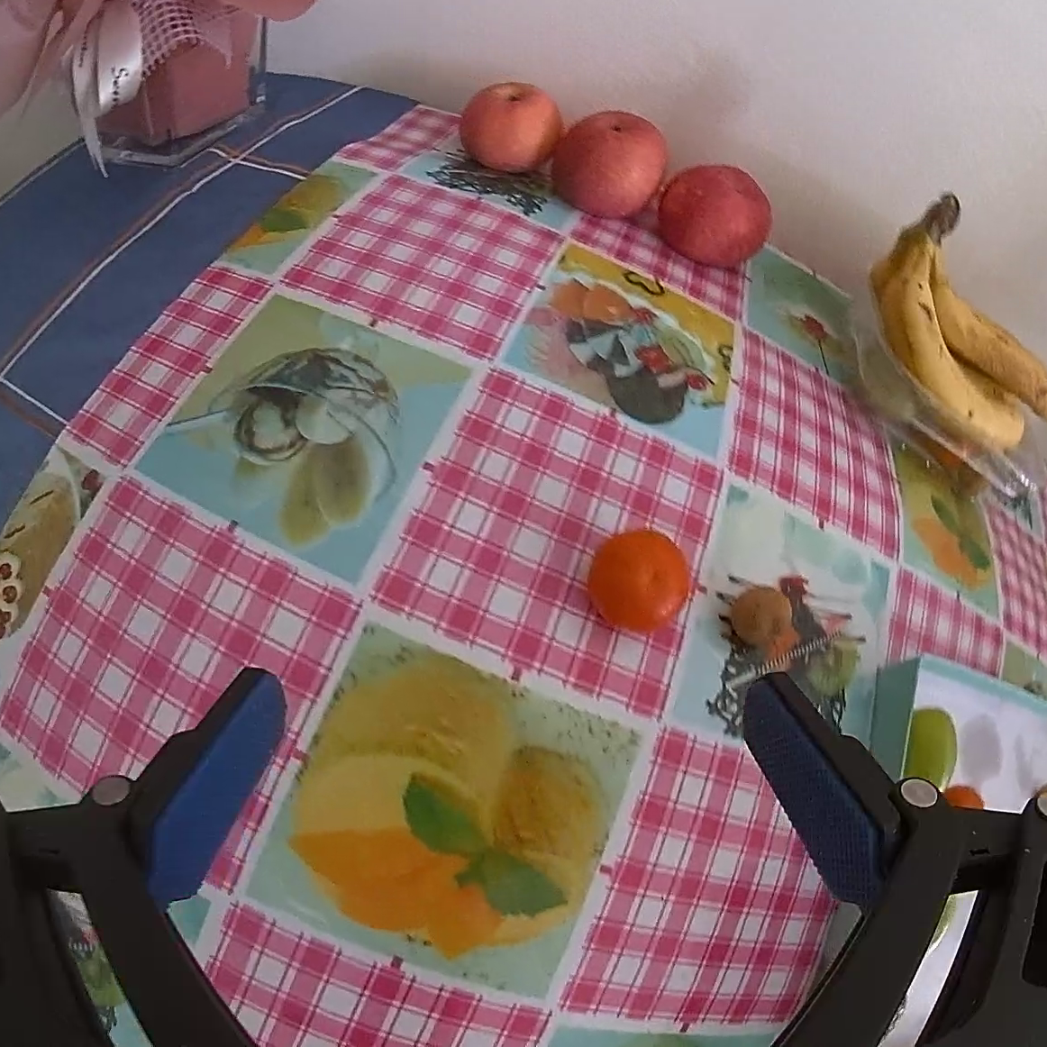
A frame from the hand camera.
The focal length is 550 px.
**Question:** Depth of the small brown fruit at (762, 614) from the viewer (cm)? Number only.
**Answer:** 20.9

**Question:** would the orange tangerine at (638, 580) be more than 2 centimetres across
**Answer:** yes

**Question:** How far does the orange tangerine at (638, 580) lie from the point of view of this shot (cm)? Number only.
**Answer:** 19.3

